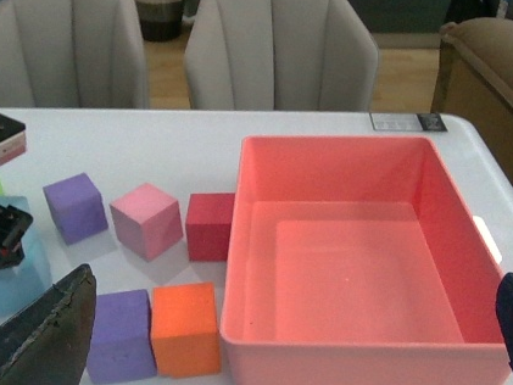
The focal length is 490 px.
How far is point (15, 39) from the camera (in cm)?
118.5
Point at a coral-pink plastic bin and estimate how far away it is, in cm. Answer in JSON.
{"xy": [362, 274], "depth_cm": 56.6}
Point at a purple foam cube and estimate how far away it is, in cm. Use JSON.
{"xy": [122, 353], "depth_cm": 43.3}
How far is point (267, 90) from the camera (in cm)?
113.0
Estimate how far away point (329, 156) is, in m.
0.644
